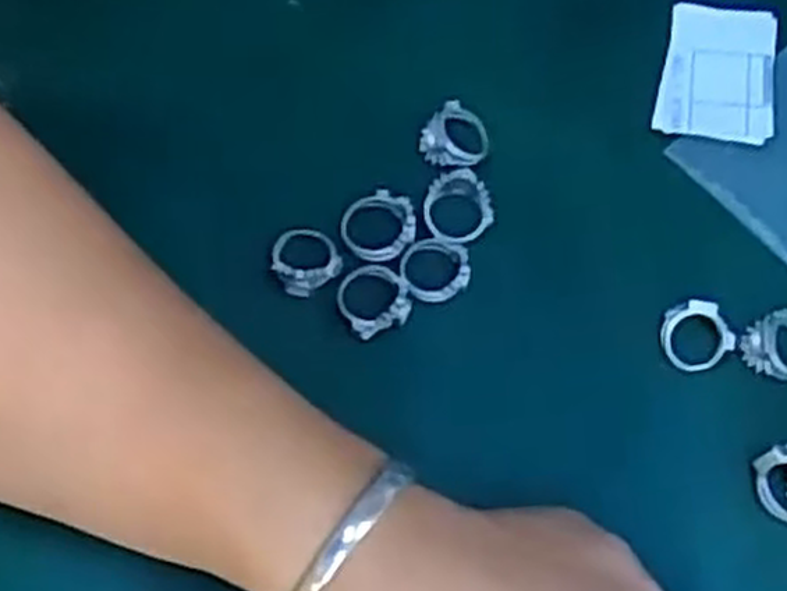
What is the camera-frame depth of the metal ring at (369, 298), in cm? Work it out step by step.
Opposite edges: (338, 315), (405, 284)
Actual size across the view ≈ 2.3 cm
Size in the image = √((405 - 338)² + (315 - 284)²) = 74 px
Focal length ≈ 1110 px
Depth = focal length × actual size / size in the image = 1110 × 2.3 / 74 = 34.5 cm
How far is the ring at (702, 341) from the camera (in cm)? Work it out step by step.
Opposite edges: (658, 336), (737, 336)
Actual size across the view ≈ 2.5 cm
Size in the image = 737 - 658 = 79 px
Depth = focal length × actual size / size in the image = 1110 × 2.5 / 79 = 35.1 cm
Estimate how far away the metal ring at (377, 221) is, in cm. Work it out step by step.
Opposite edges: (339, 227), (416, 227)
Actual size across the view ≈ 2.5 cm
Size in the image = 416 - 339 = 77 px
Depth = focal length × actual size / size in the image = 1110 × 2.5 / 77 = 36.0 cm
